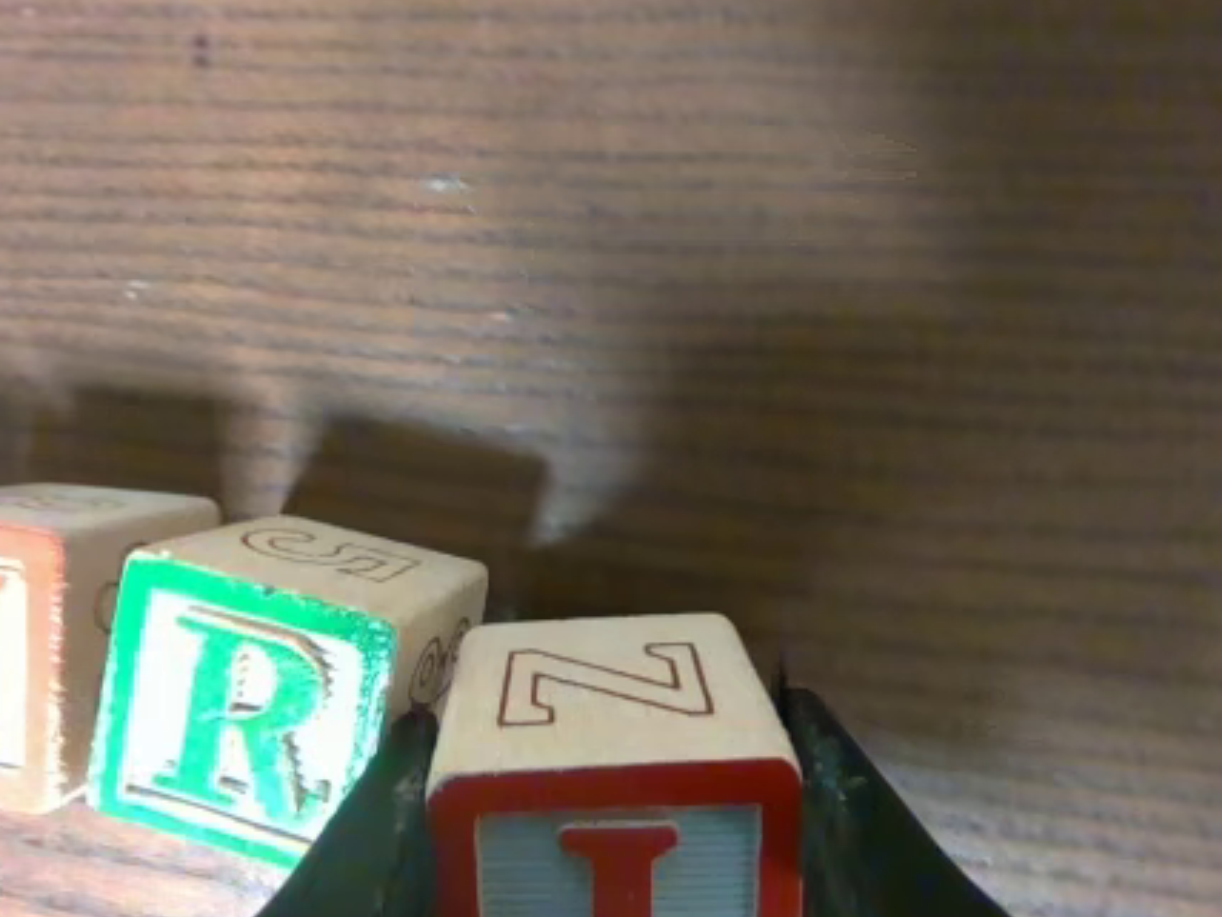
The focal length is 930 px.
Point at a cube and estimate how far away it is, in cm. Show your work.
Location: (612, 787)
Edges: (429, 792), (798, 792)
Size in the image = 798 − 429 = 369 px
Actual size ≈ 2.9 cm
Distance = focal length × actual size / size in the image = 930 × 2.9 / 369 = 7.3 cm
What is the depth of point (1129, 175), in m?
0.101
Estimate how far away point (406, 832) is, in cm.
7.2
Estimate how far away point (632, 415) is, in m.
0.112
